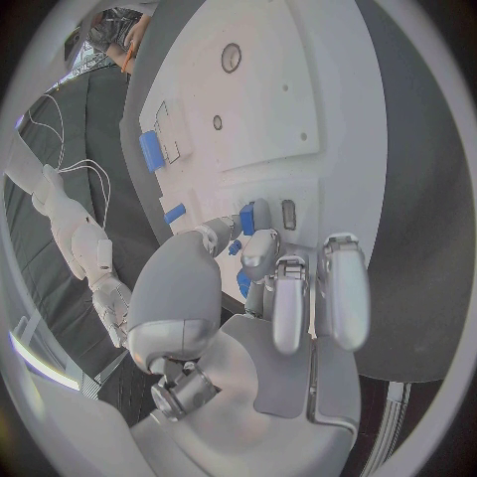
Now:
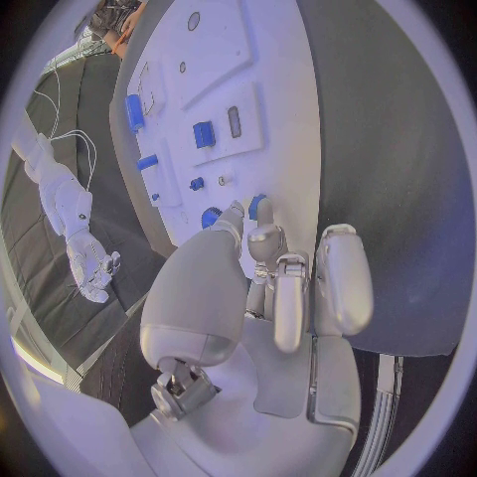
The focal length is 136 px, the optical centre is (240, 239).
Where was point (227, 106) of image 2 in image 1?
[281, 194]
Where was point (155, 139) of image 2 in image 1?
[180, 185]
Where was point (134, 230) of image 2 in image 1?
[151, 245]
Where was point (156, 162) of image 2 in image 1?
[184, 212]
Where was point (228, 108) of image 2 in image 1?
[283, 197]
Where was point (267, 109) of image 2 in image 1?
[328, 210]
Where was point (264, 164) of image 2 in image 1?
[315, 255]
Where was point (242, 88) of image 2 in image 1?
[304, 183]
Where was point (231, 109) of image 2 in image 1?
[287, 200]
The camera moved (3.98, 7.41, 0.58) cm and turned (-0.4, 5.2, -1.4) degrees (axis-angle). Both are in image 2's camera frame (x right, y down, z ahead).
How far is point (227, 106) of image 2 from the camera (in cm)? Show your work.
Same point in image 1: (281, 194)
Lens distortion: too large to triangulate
Depth by eye ≈ 11.0 cm
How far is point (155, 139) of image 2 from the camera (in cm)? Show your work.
Same point in image 1: (180, 185)
Lens distortion: too large to triangulate
Depth by eye ≈ 20.7 cm
